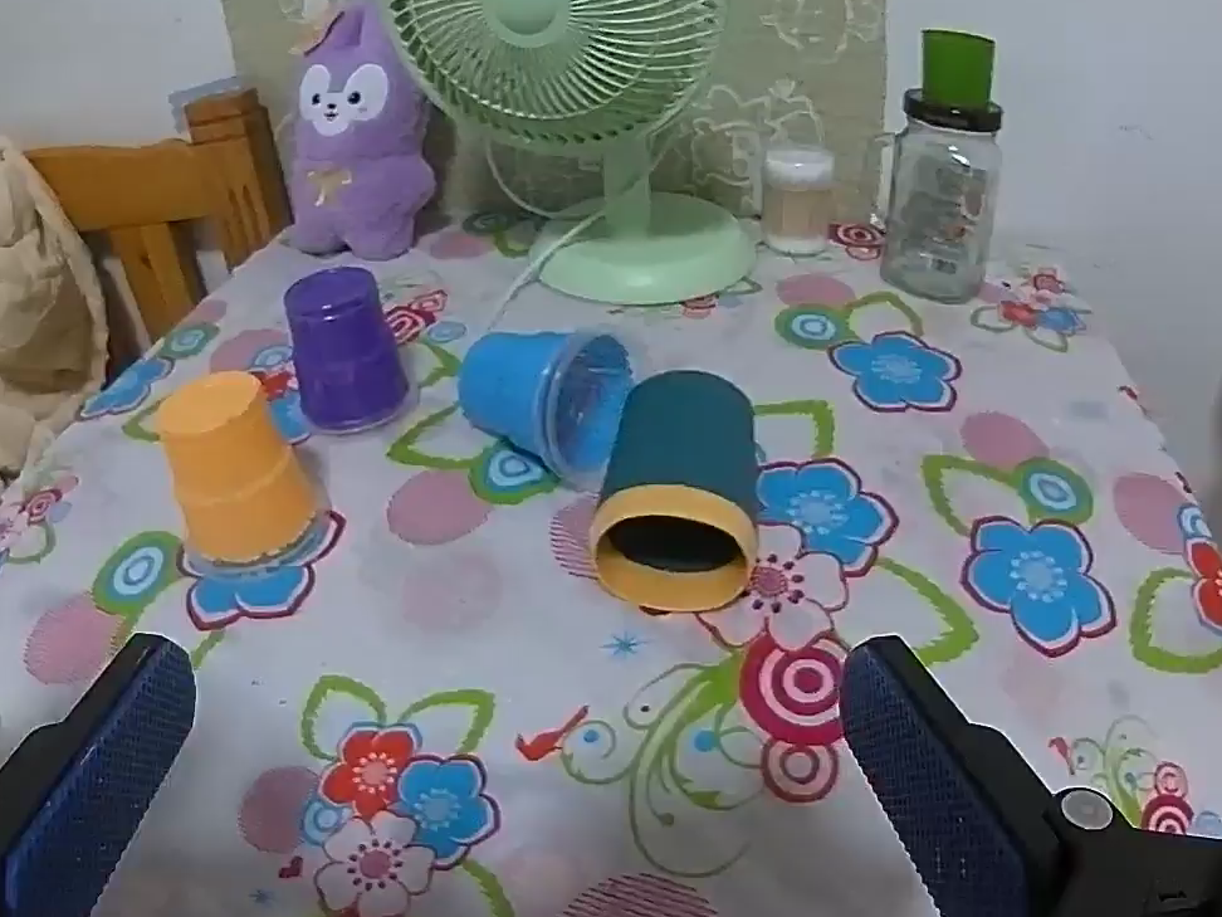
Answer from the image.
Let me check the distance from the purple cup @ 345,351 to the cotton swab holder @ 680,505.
approximately 21.2 centimetres

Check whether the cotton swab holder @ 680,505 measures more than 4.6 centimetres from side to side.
yes

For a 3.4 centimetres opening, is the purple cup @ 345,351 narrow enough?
no

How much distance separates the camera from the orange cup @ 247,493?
approximately 33.4 centimetres

